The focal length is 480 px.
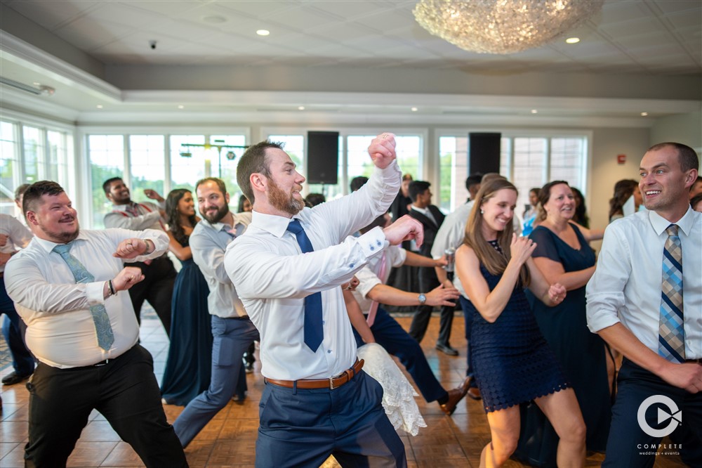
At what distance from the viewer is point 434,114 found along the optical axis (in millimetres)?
9148

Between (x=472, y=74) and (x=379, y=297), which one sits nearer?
(x=379, y=297)

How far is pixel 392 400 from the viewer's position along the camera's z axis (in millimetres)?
2260

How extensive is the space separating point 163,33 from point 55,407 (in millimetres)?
5019

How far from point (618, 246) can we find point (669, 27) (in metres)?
5.42

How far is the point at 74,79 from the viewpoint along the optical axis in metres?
6.01

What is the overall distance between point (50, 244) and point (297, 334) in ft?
4.44

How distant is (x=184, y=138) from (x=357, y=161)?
11.4 feet

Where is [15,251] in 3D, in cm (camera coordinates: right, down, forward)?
(-269, 14, 387)

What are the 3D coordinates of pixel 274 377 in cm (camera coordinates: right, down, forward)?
(-26, 49, 165)

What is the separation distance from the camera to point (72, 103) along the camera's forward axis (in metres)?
7.97

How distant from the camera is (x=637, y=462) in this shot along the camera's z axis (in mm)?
1723

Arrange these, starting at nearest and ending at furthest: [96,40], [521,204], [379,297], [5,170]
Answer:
[379,297] → [96,40] → [5,170] → [521,204]

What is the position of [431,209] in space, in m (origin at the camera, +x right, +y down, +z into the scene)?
(1.01, -0.30, 6.04)

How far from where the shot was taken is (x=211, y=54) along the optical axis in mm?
6793

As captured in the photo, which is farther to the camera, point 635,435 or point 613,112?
point 613,112

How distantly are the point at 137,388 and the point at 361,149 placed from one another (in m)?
8.12

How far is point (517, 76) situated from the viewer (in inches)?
312

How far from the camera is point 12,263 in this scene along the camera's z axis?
2.09m

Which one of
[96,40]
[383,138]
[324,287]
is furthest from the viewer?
[96,40]

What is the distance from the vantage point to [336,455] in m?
1.72

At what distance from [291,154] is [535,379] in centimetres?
790

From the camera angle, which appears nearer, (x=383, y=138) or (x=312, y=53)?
(x=383, y=138)
